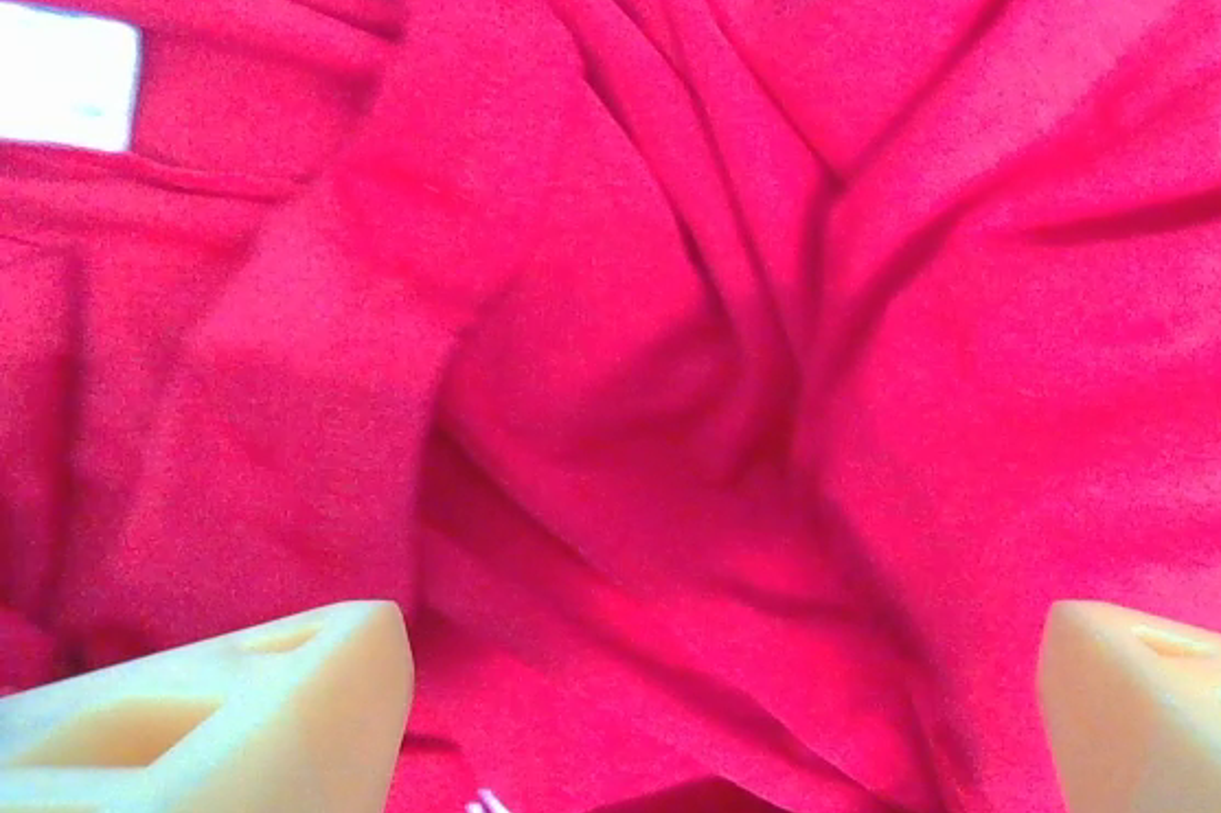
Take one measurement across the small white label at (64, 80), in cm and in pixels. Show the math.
True size ≈ 2.9 cm
Edges: (56, 143), (73, 13)
Size in pixels = √((73 - 56)² + (143 - 13)²) = 131 px
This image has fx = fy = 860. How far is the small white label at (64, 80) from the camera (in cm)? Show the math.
Depth = focal length × true size / size in pixels = 860 × 2.9 / 131 = 19.0 cm
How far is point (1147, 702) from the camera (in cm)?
7.2
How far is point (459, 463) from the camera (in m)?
0.180
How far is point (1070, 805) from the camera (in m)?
0.088
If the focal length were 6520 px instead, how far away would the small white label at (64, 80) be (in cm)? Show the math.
Depth = focal length × true size / size in pixels = 6520 × 2.9 / 131 = 144.3 cm
